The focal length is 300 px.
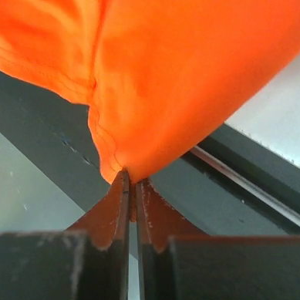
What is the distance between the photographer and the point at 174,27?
0.158 m

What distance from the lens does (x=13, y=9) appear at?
0.641 feet

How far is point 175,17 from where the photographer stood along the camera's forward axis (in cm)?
15.6

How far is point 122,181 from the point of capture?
12.3cm

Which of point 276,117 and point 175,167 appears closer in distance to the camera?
point 276,117

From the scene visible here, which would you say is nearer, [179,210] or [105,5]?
[105,5]

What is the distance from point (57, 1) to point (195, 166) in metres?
0.143

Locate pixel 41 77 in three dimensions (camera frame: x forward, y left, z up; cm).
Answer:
(20.7, 7.7, 5.2)

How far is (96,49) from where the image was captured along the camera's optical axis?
0.605 feet

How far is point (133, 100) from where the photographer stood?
0.168 m

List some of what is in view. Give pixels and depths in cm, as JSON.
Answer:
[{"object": "orange cloth", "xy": [181, 43], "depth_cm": 15.8}]

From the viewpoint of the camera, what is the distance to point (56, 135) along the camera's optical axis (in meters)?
0.288

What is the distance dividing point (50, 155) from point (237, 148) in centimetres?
19.9

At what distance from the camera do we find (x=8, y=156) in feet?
1.221

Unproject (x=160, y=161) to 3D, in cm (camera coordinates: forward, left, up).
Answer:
(14.7, -0.5, -0.5)

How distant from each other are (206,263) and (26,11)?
0.214 meters

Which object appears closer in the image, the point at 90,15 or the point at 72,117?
the point at 90,15

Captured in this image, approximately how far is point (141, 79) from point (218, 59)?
4.4 cm
